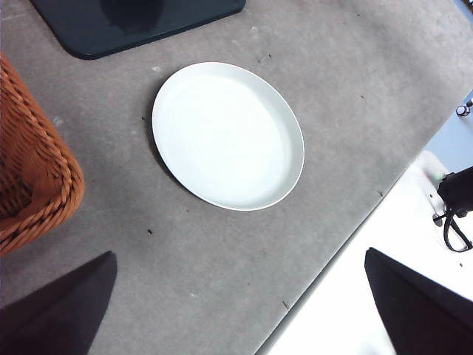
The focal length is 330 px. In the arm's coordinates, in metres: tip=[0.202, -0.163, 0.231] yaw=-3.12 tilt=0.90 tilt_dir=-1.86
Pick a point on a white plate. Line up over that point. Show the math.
White plate: at (227, 132)
Where the gripper would land: (158, 315)
Error right in the image ≈ 0.056 m
Error up in the image ≈ 0.201 m
Image right, in the arm's axes = (cos(yaw), sin(yaw)) = (cos(-3.12), sin(-3.12)) = (-1.000, -0.022)
Image up, in the arm's axes = (-sin(yaw), cos(yaw)) = (0.022, -1.000)
Move = error right × image right + error up × image up = 0.056 × (-1.000, -0.022) + 0.201 × (0.022, -1.000) = (-0.052, -0.202) m
Target = tip + move = (0.202, -0.163) + (-0.052, -0.202) = (0.150, -0.365) m
Distance to move = √((-0.052)² + (-0.202)²) = 0.209 m
Lined up already (within 0.02 m)? 0.209 ≥ 0.02, so no
